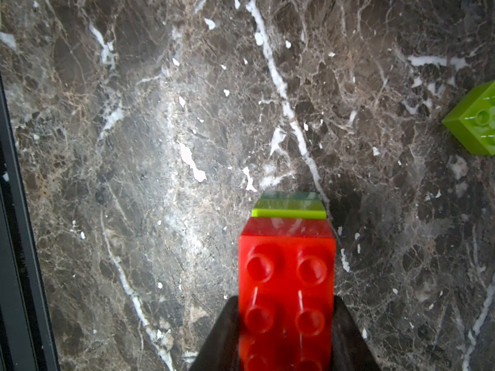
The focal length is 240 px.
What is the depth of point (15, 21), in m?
0.175
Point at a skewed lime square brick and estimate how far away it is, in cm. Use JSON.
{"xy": [489, 115], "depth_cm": 14.5}
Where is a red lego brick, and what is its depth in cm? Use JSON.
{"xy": [286, 249], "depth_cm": 7.6}
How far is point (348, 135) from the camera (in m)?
0.172
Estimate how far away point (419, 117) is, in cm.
16.8
